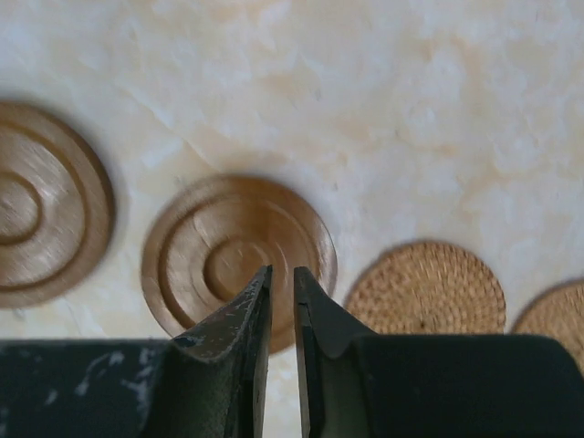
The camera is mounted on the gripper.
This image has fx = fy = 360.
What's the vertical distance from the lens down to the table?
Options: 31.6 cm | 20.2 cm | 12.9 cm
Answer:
20.2 cm
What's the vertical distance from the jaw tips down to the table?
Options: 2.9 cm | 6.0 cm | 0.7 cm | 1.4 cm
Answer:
6.0 cm
